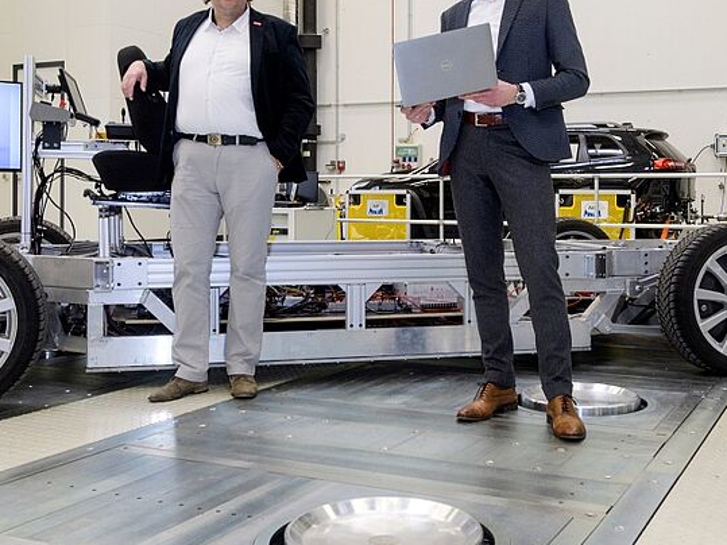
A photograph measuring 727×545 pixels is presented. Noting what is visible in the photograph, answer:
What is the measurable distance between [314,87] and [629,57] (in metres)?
4.77

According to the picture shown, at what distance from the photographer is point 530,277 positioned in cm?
280

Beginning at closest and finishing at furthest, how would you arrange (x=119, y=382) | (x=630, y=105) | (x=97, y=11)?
(x=119, y=382), (x=97, y=11), (x=630, y=105)

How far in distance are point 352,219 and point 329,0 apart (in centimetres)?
675

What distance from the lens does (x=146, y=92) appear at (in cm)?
349

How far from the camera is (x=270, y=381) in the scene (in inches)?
144

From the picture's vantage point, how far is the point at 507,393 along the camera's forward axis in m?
3.04

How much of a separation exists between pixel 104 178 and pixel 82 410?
0.91 metres

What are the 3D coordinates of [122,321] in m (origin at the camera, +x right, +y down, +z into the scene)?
(-0.94, 0.19, 3.66)

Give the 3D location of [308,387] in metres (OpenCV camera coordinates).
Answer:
(-0.20, 0.43, 3.51)

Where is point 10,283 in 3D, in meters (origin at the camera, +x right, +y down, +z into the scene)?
(-1.13, 0.04, 3.01)

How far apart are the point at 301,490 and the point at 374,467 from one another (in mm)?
256

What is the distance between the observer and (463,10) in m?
2.95

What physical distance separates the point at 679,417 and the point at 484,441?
28.3 inches

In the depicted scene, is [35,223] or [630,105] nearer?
[35,223]

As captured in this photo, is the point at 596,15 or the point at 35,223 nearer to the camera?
the point at 35,223

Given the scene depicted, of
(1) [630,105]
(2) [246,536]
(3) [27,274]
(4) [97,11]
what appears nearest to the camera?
(2) [246,536]

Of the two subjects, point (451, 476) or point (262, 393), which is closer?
point (451, 476)

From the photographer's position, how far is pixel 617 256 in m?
3.81

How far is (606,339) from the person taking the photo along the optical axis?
4726mm

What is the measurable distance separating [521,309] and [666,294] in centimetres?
55

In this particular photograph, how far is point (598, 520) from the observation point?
6.66 ft

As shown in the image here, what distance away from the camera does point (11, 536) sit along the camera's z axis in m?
1.93
